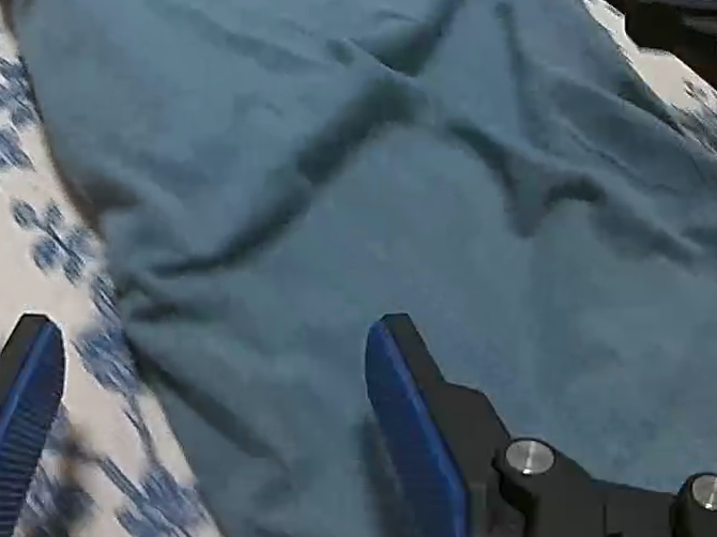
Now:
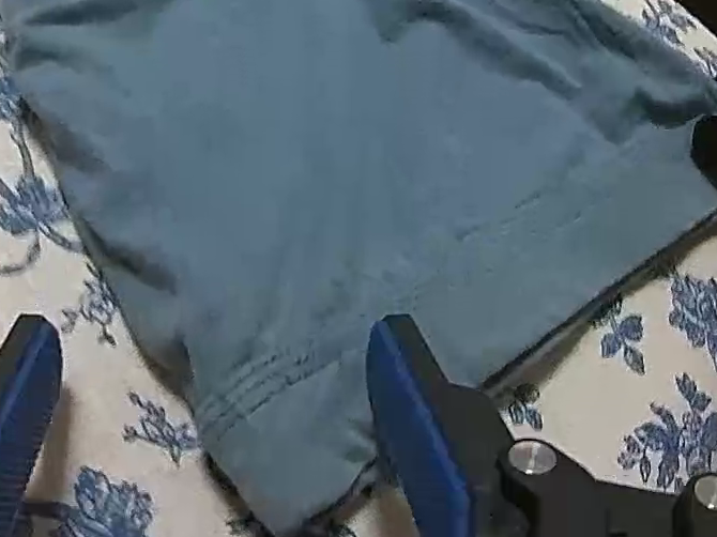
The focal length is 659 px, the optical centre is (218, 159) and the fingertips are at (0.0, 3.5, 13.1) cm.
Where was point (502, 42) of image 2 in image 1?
[631, 216]
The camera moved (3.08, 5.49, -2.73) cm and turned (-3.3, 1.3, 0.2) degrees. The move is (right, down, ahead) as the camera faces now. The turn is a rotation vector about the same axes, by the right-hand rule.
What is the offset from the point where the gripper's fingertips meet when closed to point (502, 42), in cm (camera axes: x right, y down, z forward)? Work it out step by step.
Match in image 1: (631, 216)
Lens distortion: too large to triangulate
Depth by eye: about 19.3 cm
Right of the camera: about 9.0 cm
Down from the camera: about -3.7 cm
From the fingertips = (right, down, depth) - fingertips = (9.0, -3.7, 19.3) - (0.0, 3.5, 13.1) = (9.0, -7.2, 6.2) cm
Between the fingers? no
